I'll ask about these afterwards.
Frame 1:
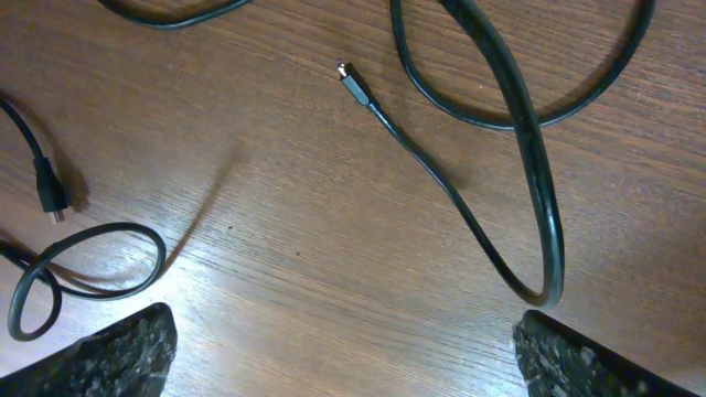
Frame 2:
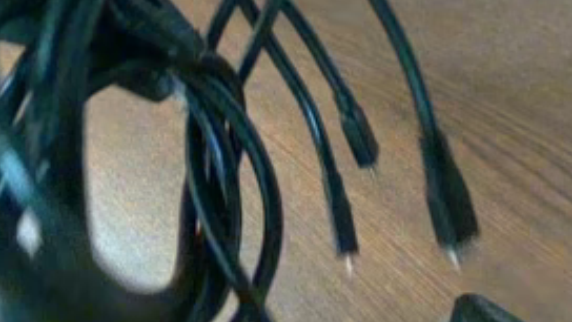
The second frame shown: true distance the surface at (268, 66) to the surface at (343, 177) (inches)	4.8
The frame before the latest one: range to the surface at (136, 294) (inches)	12.0
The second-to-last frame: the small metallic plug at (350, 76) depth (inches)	8.5
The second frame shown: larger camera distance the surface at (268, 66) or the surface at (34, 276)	surface at (268, 66)
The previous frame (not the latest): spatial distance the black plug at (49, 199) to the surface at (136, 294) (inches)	4.0
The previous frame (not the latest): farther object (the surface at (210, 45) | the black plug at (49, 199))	black plug at (49, 199)
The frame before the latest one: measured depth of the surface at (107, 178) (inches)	11.0
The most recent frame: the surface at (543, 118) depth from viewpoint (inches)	16.1
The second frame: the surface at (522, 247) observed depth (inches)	14.7
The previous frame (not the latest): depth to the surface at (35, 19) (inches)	10.1
